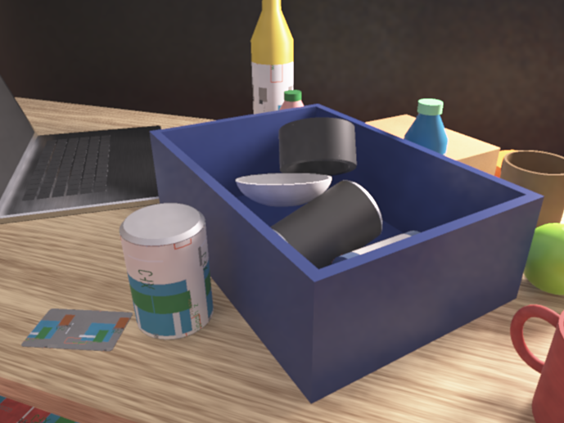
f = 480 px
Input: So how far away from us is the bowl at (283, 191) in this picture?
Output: About 495 mm.
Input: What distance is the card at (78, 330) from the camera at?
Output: Approximately 466 mm.
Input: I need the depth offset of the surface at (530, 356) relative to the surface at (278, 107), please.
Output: About -497 mm.
